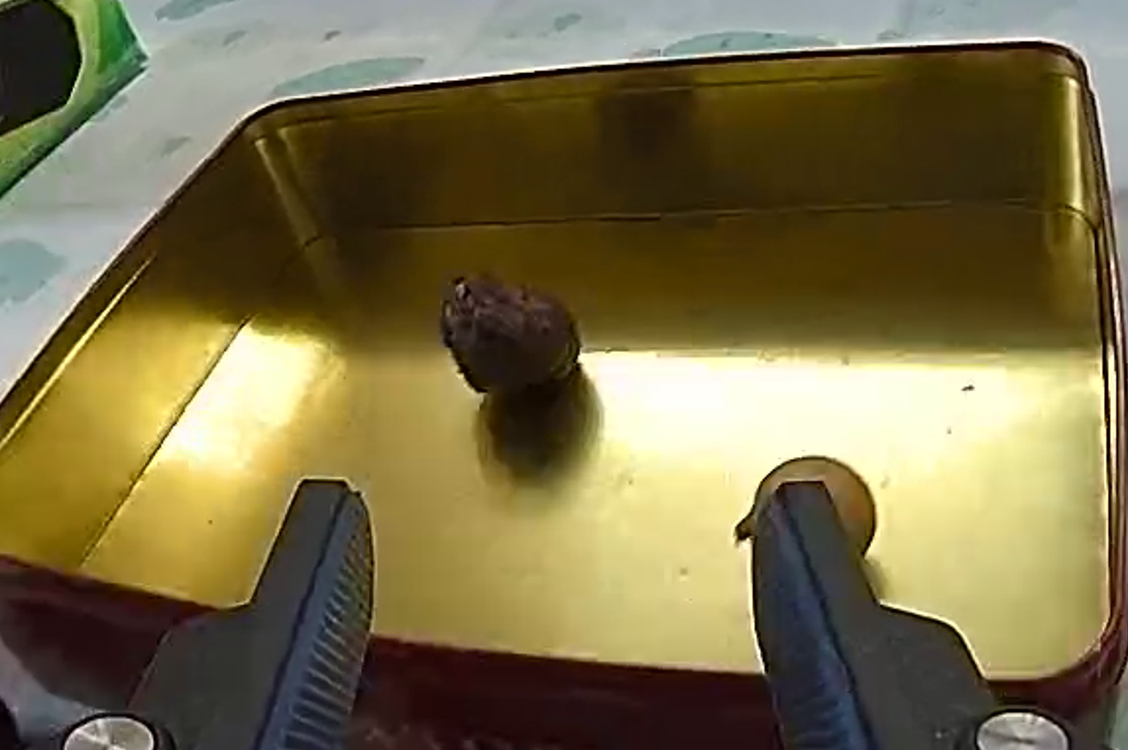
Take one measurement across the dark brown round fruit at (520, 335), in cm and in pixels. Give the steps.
True span ≈ 3.2 cm
Endpoints: (443, 335), (578, 335)
Apparent span = 578 - 443 = 135 px
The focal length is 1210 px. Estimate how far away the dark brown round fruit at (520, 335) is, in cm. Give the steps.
Distance = focal length * true span / apparent span = 1210 * 3.2 / 135 = 28.7 cm
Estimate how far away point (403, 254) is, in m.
0.359
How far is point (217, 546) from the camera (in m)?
0.277
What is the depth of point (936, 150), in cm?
29.9
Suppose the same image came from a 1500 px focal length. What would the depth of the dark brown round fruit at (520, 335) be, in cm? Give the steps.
Distance = focal length * true span / apparent span = 1500 * 3.2 / 135 = 35.6 cm
